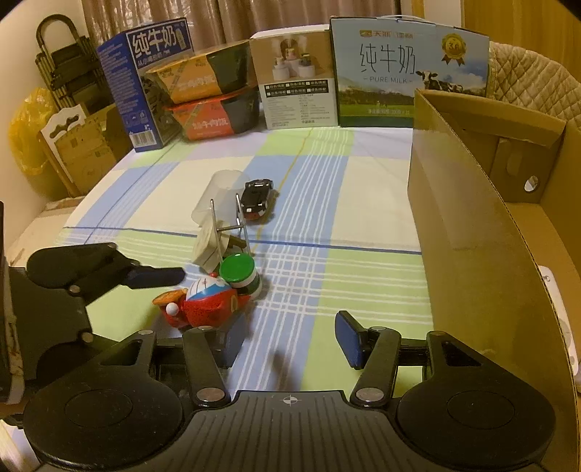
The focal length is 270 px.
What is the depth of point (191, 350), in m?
0.079
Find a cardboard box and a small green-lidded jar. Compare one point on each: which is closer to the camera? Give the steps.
Cardboard box: at (489, 222), depth ≈ 9.7 cm
Small green-lidded jar: at (239, 271), depth ≈ 21.8 cm
Compare the depths: 9.7 < 21.8
Answer: cardboard box
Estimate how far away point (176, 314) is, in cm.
19.1
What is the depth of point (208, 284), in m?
0.196
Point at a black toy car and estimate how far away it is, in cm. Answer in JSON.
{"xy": [257, 190], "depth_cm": 30.8}
